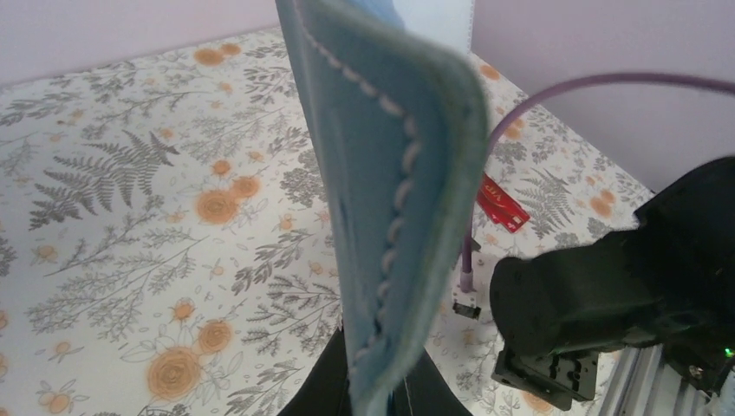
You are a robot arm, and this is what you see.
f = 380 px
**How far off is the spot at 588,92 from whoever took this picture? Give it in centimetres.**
~74.9 centimetres.

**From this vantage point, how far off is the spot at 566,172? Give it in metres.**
~0.643 metres.

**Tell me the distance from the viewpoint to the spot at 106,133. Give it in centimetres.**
~42.6 centimetres.

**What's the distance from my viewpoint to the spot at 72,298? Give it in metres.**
~0.323 metres.

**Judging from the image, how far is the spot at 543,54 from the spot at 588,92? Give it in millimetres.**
~121 millimetres.

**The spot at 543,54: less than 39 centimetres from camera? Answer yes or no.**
No.

